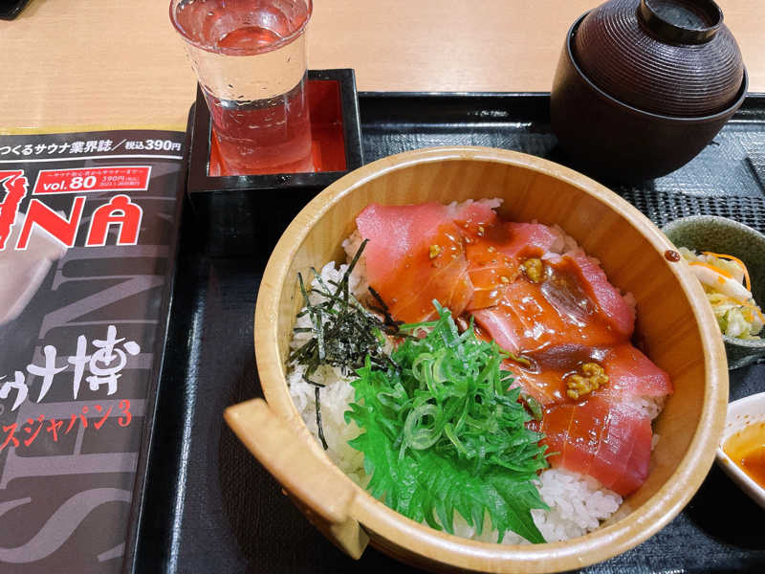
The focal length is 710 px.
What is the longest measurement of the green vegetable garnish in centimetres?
10.9

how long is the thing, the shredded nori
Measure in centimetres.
10.1

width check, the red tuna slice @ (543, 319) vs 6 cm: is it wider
No

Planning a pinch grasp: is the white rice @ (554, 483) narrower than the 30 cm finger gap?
Yes

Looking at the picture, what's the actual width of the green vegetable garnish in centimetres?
7.7

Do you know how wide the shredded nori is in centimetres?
5.4

